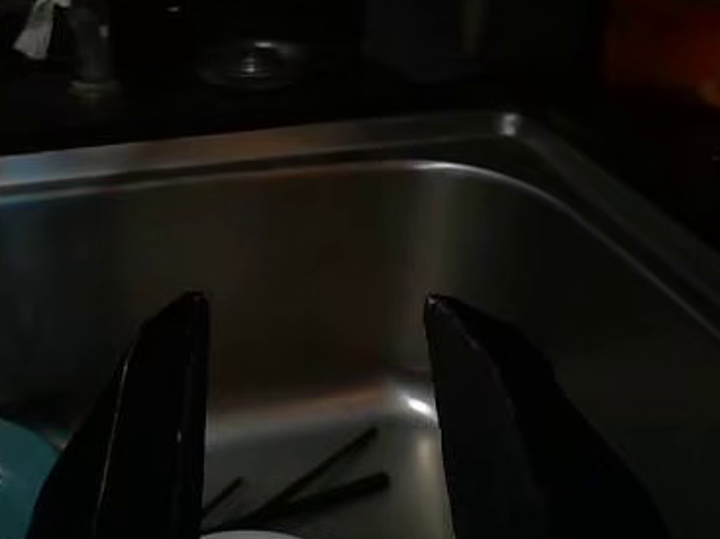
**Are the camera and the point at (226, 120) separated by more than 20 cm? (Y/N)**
Y.

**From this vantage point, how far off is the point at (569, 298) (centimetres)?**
43.3 cm.

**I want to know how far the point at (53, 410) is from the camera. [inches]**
19.0 in.

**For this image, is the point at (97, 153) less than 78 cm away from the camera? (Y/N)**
Y.

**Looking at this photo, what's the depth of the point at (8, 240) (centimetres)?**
42.3 cm.

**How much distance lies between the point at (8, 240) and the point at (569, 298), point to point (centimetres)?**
30.5 cm.

